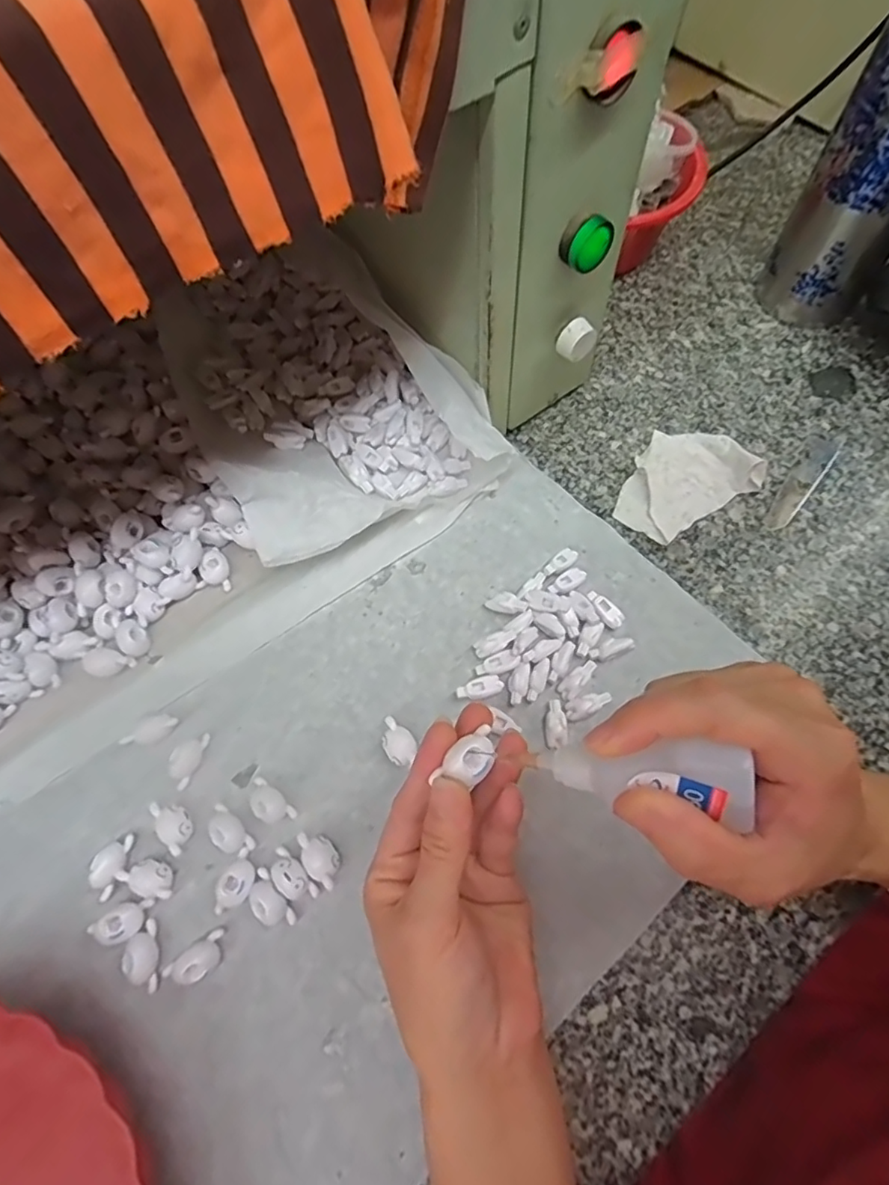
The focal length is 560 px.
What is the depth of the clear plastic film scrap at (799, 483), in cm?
40.9
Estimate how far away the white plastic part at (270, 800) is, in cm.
32.9
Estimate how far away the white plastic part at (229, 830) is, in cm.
32.4
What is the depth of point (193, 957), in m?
0.290
